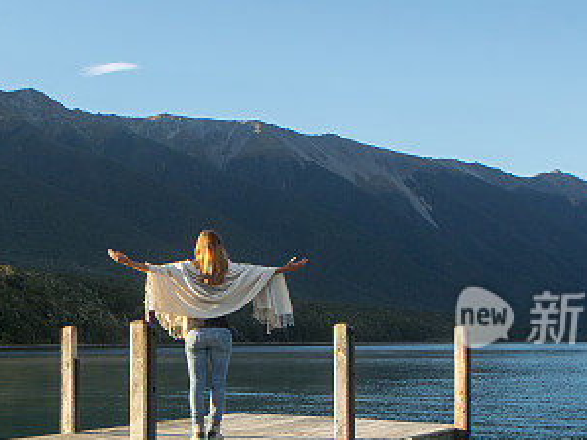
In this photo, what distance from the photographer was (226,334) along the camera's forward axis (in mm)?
12001

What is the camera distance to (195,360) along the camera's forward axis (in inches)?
471

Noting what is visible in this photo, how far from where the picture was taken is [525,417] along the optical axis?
142ft

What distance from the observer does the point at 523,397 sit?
5458 centimetres

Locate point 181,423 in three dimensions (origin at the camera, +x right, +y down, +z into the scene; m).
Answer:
(-1.71, 3.14, 16.22)

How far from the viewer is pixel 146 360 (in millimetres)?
9412

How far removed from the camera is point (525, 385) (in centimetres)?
6479

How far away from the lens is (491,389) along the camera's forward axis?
60.2 m

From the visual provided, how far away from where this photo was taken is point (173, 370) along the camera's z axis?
239 feet

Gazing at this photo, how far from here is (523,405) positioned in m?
49.4
